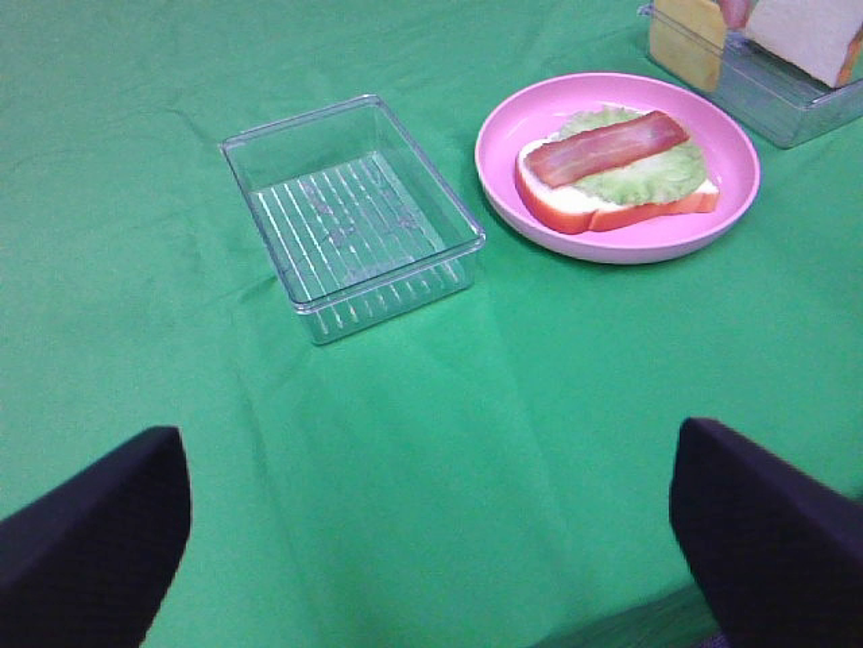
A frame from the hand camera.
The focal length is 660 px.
> Give the depth of the bacon seen at column 561, row 162 relative to the camera. (in mm)
503 mm
> Does the sandwich seen at column 622, row 168 stretch wider than 300 mm?
No
> Between the sandwich seen at column 622, row 168 and the bacon seen at column 561, row 162, how far is it in mm?
46 mm
